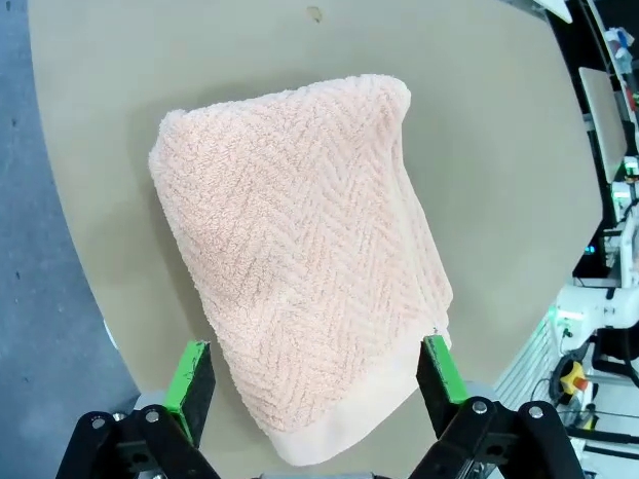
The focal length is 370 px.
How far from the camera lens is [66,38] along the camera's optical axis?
195mm

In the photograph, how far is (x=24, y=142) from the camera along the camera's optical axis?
0.869 meters

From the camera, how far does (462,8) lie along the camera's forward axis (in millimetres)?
491

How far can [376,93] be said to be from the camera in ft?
0.789

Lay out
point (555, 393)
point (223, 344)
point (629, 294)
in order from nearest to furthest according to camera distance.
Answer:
point (223, 344) < point (629, 294) < point (555, 393)

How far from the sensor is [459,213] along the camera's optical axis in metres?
0.425

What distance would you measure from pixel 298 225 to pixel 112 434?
0.525ft

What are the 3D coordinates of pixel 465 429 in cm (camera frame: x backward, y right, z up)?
(-8.6, 3.9, -5.1)

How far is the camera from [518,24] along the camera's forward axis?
0.636 metres

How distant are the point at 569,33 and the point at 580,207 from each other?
3667 mm

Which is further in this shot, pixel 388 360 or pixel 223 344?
pixel 388 360

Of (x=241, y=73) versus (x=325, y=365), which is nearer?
(x=325, y=365)

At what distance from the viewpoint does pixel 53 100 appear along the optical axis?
193 millimetres

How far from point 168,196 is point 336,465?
278 millimetres

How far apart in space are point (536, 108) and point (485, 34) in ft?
0.640

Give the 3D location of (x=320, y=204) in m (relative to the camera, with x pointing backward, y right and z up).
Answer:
(-0.231, 0.000, 0.022)

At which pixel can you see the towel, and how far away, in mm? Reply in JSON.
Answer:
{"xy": [297, 259], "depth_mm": 224}

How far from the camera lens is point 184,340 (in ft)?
0.786
